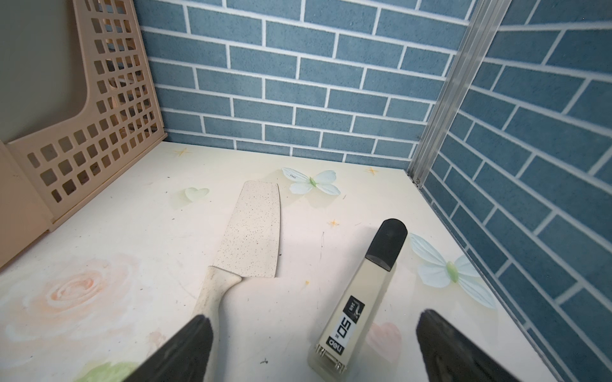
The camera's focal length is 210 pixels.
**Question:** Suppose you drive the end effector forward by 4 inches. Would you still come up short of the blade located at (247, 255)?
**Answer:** yes

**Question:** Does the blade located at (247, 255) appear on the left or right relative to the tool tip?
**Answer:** Pretty sure it's left.

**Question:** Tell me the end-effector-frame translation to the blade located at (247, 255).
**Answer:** Go 2.8 inches left, 3.2 inches down and 5.2 inches forward.

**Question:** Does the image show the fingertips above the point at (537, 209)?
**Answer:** No.

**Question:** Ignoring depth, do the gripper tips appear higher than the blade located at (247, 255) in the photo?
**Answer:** No.

